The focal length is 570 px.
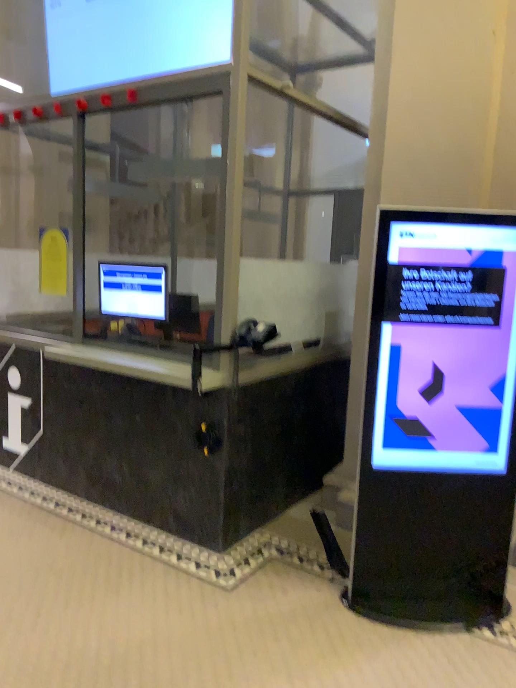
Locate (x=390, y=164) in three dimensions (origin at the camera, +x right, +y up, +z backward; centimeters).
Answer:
(74, 96, -317)

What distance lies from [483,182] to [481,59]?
61cm

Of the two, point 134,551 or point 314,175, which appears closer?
point 134,551

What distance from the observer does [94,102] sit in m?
3.33

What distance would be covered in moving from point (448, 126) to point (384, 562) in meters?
2.20

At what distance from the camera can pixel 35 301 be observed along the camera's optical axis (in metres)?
4.59

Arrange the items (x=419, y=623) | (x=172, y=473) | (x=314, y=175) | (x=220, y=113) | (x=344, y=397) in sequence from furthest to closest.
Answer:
(x=314, y=175), (x=344, y=397), (x=172, y=473), (x=220, y=113), (x=419, y=623)

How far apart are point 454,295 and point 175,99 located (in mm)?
1804

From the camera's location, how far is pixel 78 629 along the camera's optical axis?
2396 millimetres

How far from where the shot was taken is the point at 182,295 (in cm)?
477

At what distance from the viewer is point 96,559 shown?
296cm

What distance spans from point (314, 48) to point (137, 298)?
2018mm

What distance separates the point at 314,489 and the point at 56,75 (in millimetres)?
3489

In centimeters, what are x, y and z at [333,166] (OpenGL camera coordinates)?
(54, 119, -400)

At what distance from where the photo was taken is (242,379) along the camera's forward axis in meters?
2.96

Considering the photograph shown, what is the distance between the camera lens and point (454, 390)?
2604 mm

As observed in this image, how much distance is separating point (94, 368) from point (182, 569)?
1231 mm

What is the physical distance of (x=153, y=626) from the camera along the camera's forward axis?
2.45 meters

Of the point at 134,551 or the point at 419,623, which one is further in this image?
the point at 134,551

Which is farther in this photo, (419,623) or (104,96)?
(104,96)

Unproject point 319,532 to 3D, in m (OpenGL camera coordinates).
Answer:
(0.35, -1.09, -3.17)

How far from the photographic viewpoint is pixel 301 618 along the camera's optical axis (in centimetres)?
256

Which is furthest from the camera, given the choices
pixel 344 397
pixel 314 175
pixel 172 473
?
pixel 314 175
